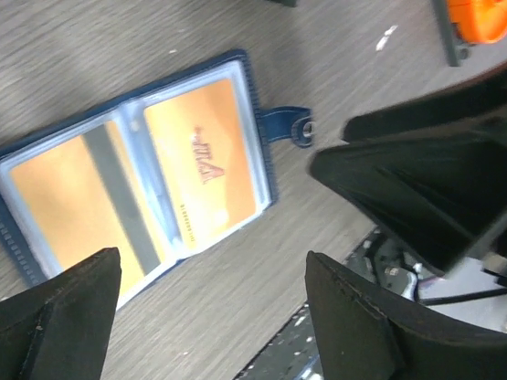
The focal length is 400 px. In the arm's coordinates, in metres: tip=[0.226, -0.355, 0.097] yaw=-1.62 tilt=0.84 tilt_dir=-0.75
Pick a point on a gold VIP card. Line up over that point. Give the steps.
Gold VIP card: pixel (79, 190)
Spot straight below the gripper: (131, 215)
Gap right in the picture ≈ -0.026 m
Gap up in the picture ≈ 0.017 m
Picture right, in the arm's axes = (cos(yaw), sin(yaw)) = (cos(-1.62), sin(-1.62)) = (-0.049, -0.999)
Picture up, in the arm's axes = (-sin(yaw), cos(yaw)) = (0.999, -0.049)
Move = gap right * picture right + gap up * picture up = -0.026 * (-0.049, -0.999) + 0.017 * (0.999, -0.049) = (0.018, 0.025) m
Target = tip + move = (0.226, -0.355) + (0.018, 0.025) = (0.244, -0.330) m
Length of the move = sqrt(0.018^2 + 0.025^2) = 0.031 m
Lined up before the move (within 0.02 m)? 0.031 >= 0.02, so no
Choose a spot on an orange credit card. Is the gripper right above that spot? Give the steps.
Orange credit card: pixel (195, 128)
Spot straight below the gripper: (131, 215)
Gap right in the picture ≈ 0.038 m
Gap up in the picture ≈ 0.043 m
Picture right, in the arm's axes = (cos(yaw), sin(yaw)) = (cos(-1.62), sin(-1.62)) = (-0.049, -0.999)
Picture up, in the arm's axes = (-sin(yaw), cos(yaw)) = (0.999, -0.049)
Move = gap right * picture right + gap up * picture up = 0.038 * (-0.049, -0.999) + 0.043 * (0.999, -0.049) = (0.041, -0.040) m
Target = tip + move = (0.226, -0.355) + (0.041, -0.040) = (0.267, -0.395) m
Length of the move = sqrt(0.041^2 + (-0.040)^2) = 0.057 m
Lined up (within 0.02 m)? 0.057 >= 0.02, so no
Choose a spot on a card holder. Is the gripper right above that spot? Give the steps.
Card holder: pixel (144, 178)
Spot straight below the gripper: (131, 215)
Gap right in the picture ≈ 0.007 m
Gap up in the picture ≈ 0.018 m
Picture right, in the arm's axes = (cos(yaw), sin(yaw)) = (cos(-1.62), sin(-1.62)) = (-0.049, -0.999)
Picture up, in the arm's axes = (-sin(yaw), cos(yaw)) = (0.999, -0.049)
Move = gap right * picture right + gap up * picture up = 0.007 * (-0.049, -0.999) + 0.018 * (0.999, -0.049) = (0.018, -0.008) m
Target = tip + move = (0.226, -0.355) + (0.018, -0.008) = (0.244, -0.363) m
Length of the move = sqrt(0.018^2 + (-0.008)^2) = 0.01970 m
Lined up (within 0.02 m)? 0.01970 < 0.02, so yes
